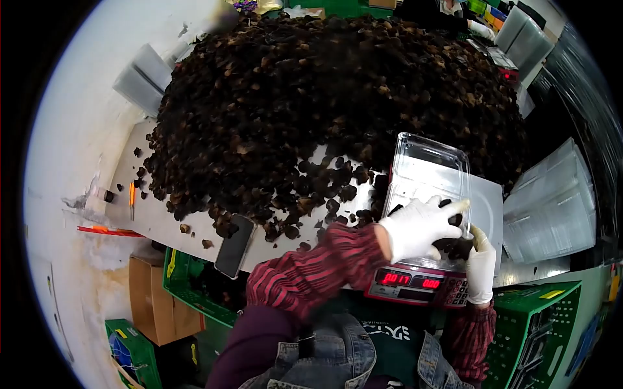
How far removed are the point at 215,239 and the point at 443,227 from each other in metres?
0.55

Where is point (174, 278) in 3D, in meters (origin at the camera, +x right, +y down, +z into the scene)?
(-0.889, 0.423, 0.825)

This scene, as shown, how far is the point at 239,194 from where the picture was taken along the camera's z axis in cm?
48.7

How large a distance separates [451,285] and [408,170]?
27.2cm

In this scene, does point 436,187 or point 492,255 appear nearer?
point 492,255

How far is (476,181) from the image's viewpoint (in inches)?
14.52

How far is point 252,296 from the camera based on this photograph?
267mm

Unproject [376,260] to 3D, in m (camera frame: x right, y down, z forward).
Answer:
(0.059, 0.071, 0.240)

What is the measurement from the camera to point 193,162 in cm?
45.2

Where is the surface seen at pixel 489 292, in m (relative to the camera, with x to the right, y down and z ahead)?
(0.268, 0.148, 0.228)

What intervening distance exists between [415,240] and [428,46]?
0.52 metres

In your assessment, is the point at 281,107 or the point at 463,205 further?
the point at 281,107

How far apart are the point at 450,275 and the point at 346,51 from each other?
57.8 cm

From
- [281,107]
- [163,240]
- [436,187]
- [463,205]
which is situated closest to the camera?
[463,205]

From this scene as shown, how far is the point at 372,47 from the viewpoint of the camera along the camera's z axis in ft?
1.22

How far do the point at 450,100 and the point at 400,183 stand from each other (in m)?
0.27

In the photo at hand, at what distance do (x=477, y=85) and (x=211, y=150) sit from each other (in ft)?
2.38

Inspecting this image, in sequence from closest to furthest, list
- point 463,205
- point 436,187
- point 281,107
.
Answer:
1. point 463,205
2. point 436,187
3. point 281,107

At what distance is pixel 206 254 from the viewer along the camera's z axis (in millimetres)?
491

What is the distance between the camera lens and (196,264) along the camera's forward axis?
0.95 m

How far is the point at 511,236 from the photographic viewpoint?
0.36m

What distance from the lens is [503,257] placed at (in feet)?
1.35

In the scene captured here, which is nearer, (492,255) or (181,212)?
(492,255)
